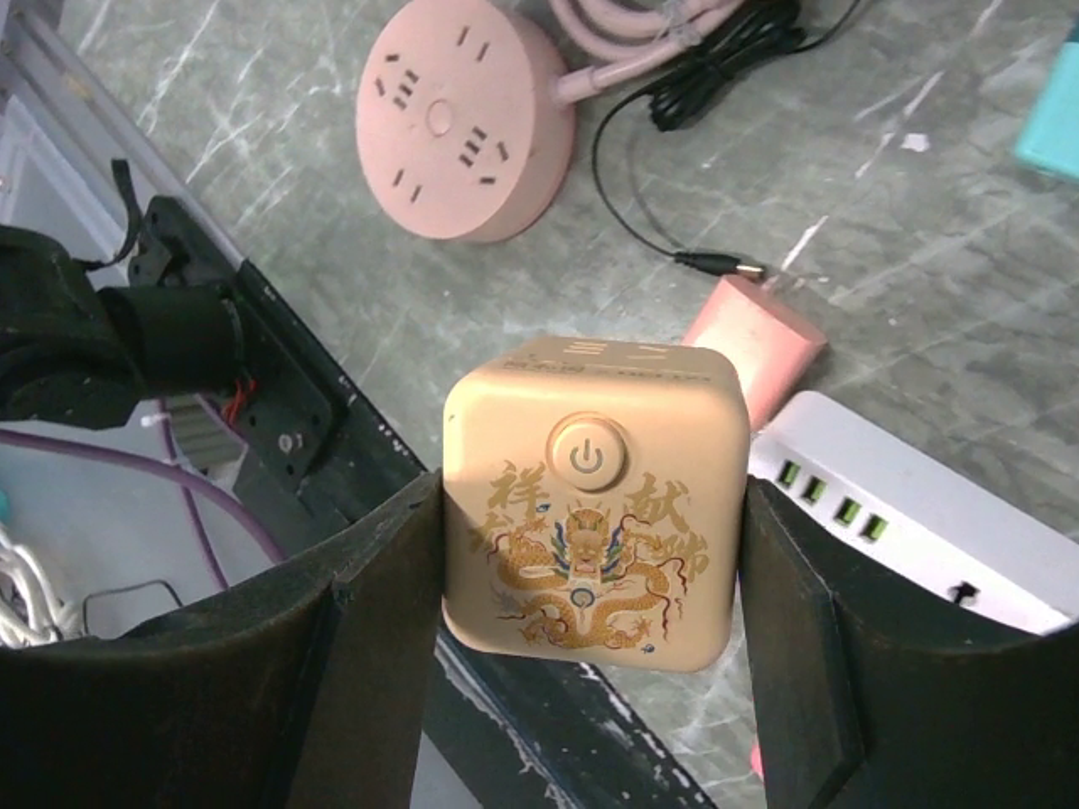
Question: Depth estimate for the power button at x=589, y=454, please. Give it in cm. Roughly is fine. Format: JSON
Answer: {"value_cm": 13}

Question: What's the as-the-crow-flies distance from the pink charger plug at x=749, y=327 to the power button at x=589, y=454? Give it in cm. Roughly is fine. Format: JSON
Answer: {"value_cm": 14}

